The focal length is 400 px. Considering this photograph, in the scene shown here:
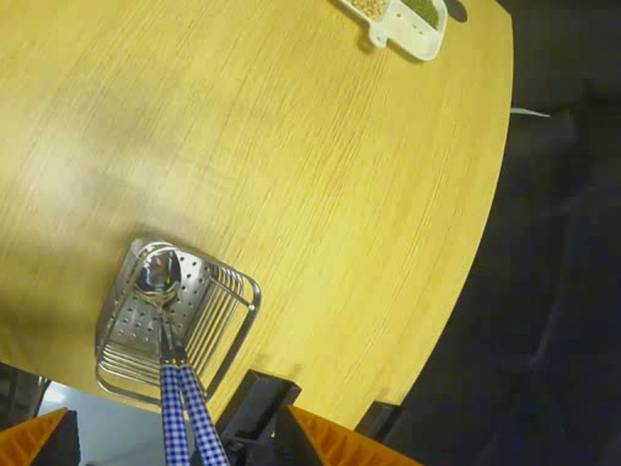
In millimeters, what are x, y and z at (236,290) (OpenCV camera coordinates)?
(-59, 54, 321)

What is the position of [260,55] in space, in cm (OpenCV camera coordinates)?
(-3.3, -17.8, 32.2)

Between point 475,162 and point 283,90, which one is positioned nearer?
point 283,90

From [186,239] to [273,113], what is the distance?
0.469 feet

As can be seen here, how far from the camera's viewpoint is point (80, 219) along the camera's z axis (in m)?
0.268

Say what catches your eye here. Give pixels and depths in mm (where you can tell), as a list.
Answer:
- wooden table [188, 111]: 299 mm
- wire cutlery holder [176, 320]

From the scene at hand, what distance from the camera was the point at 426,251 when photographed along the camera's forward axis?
41.6 cm

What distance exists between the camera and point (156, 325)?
0.298m

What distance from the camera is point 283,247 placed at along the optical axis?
13.60 inches

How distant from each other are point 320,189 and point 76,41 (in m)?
0.252

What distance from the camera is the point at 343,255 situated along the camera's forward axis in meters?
0.372

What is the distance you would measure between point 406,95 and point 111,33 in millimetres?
287

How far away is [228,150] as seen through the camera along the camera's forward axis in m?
0.316

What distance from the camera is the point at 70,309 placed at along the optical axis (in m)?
0.269

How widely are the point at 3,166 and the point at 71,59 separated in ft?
0.372

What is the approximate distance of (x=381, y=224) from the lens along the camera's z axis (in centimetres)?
38.7

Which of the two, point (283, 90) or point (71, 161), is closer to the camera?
point (71, 161)

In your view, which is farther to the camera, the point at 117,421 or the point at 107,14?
the point at 117,421
